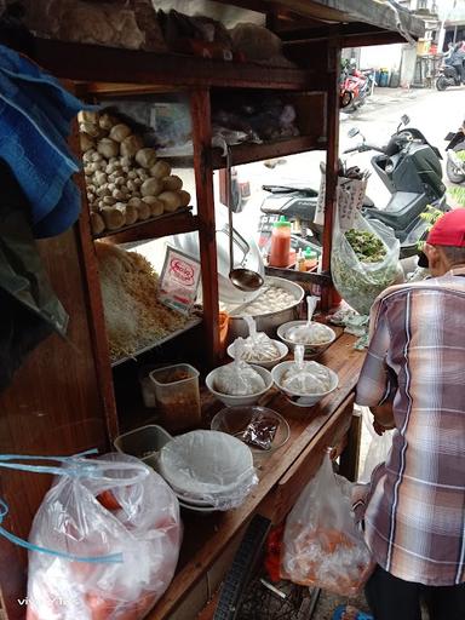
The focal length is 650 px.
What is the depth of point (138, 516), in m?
1.213
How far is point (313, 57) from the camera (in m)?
1.963
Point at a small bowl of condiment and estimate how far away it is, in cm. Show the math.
Pixel: (253, 426)
Endpoints: (214, 415), (288, 436)
Apparent size = sqrt((288 - 214)**2 + (436 - 415)**2) = 77 px
Real size ~ 19.4 cm
Distance from the camera = focal length * real size / apparent size = 650 * 19.4 / 77 = 163.8 cm
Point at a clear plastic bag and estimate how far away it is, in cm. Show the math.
Pixel: (325, 538)
Endpoints: (325, 457), (331, 591)
Apparent size = sqrt((331 - 325)**2 + (591 - 457)**2) = 134 px
Real size ~ 35.3 cm
Distance from the camera = focal length * real size / apparent size = 650 * 35.3 / 134 = 171.2 cm
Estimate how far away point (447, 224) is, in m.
1.532
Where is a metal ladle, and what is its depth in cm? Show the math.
Pixel: (237, 273)
Endpoints: (227, 145), (246, 291)
Apparent size = sqrt((246 - 227)**2 + (291 - 145)**2) = 147 px
Real size ~ 42.7 cm
Distance from the camera = focal length * real size / apparent size = 650 * 42.7 / 147 = 188.8 cm
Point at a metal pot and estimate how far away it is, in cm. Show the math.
Pixel: (269, 317)
Endpoints: (228, 340), (302, 288)
Apparent size = sqrt((302 - 228)**2 + (340 - 288)**2) = 90 px
Real size ~ 27.6 cm
Distance from the camera = focal length * real size / apparent size = 650 * 27.6 / 90 = 199.3 cm
